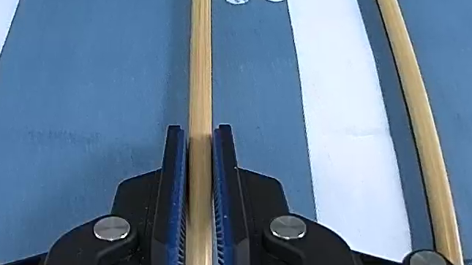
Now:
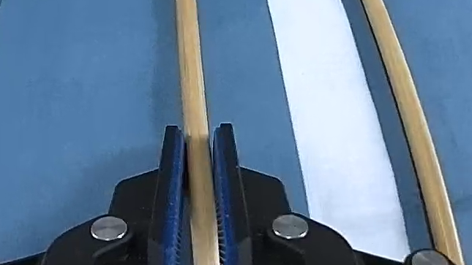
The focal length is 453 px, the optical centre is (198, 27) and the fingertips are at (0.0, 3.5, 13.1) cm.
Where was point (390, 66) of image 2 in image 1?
[414, 110]
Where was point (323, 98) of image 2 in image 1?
[344, 144]
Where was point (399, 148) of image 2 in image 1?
[415, 190]
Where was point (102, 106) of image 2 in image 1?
[114, 133]
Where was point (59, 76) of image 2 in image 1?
[71, 98]
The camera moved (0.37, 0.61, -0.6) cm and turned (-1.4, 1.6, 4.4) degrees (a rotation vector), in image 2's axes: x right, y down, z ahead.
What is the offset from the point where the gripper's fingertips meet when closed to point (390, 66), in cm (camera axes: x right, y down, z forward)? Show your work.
In image 1: (414, 110)
Lens distortion: too large to triangulate
Depth ≈ 14.2 cm
Right of the camera ≈ 6.4 cm
Down from the camera ≈ 1.3 cm
Offset = (right, down, depth) − fingertips = (6.4, 1.3, 14.2) − (0.0, 3.5, 13.1) = (6.4, -2.2, 1.1) cm
Between the fingers? no
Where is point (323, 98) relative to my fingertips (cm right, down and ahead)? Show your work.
In image 1: (344, 144)
Lens distortion: too large to triangulate
Depth ≈ 13.9 cm
Right of the camera ≈ 4.0 cm
Down from the camera ≈ 2.3 cm
Offset = (right, down, depth) − fingertips = (4.0, 2.3, 13.9) − (0.0, 3.5, 13.1) = (4.0, -1.2, 0.8) cm
Between the fingers? maybe
